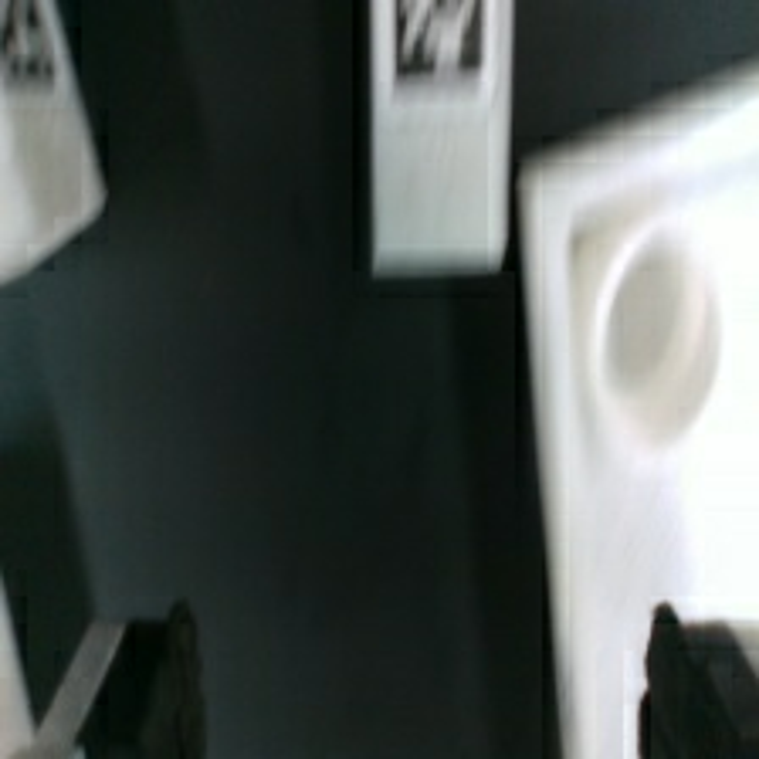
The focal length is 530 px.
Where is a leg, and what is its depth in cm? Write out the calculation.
Pixel: (442, 137)
Edges: (371, 138), (509, 138)
Size in pixels = 509 - 371 = 138 px
Real size ≈ 3.2 cm
Distance from the camera = focal length · real size / size in pixels = 530 · 3.2 / 138 = 12.3 cm
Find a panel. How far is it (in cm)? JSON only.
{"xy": [645, 509], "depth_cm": 15.9}
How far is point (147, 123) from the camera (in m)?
0.159
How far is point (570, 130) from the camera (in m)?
0.146
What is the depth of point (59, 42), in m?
0.155
